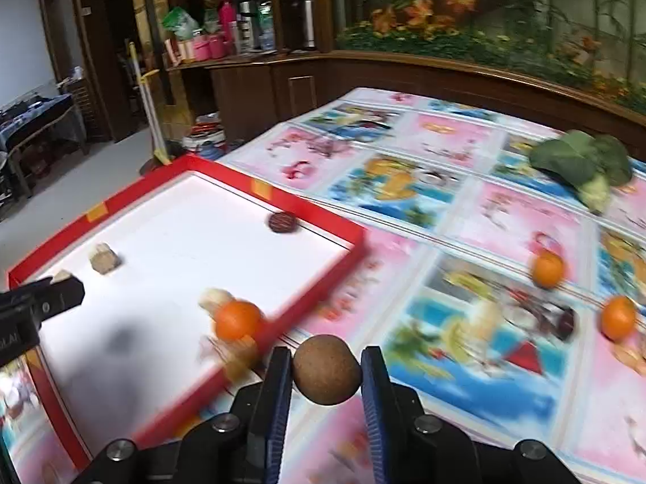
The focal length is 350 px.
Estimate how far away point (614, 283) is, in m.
0.238
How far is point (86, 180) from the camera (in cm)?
246.2
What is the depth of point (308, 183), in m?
0.391
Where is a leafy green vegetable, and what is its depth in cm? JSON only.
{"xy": [613, 163], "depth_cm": 30.0}
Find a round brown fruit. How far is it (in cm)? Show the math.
Location: (326, 368)
Edge pixels: (306, 340), (343, 401)
Size in the image = √((343 - 306)² + (401 - 340)²) = 71 px
Actual size ≈ 2.4 cm
Distance from the camera = focal length · actual size / size in the image = 350 · 2.4 / 71 = 11.8 cm
